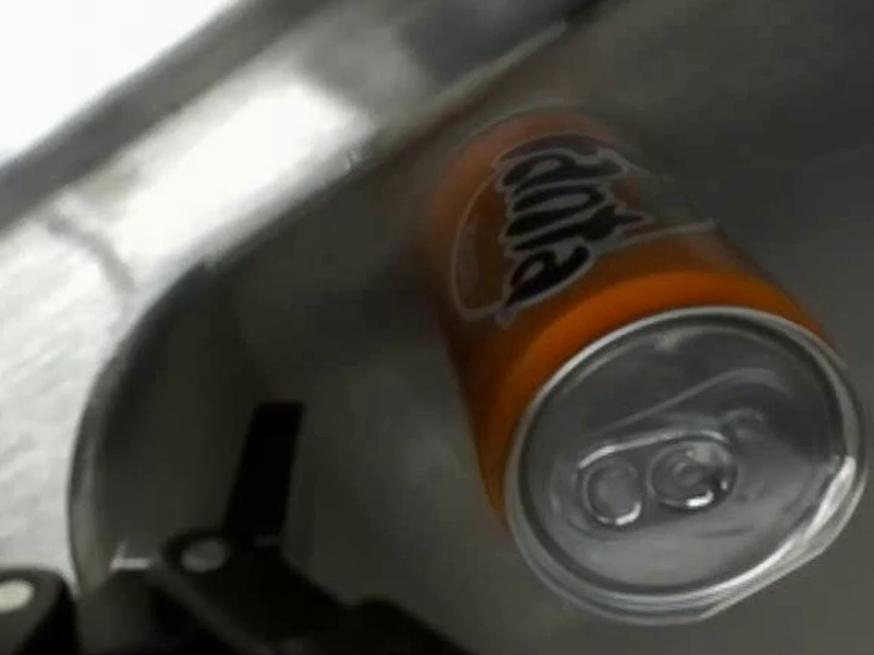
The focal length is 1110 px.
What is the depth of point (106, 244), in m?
0.121
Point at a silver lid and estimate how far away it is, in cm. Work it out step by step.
Pixel: (686, 460)
Endpoints: (517, 536), (850, 390)
Span in pixels = sqrt((850 - 517)**2 + (536 - 390)**2) = 364 px
Physical span ~ 5.2 cm
Distance = focal length * physical span / span in pixels = 1110 * 5.2 / 364 = 15.9 cm
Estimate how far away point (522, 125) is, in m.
0.238
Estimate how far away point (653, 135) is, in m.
0.246
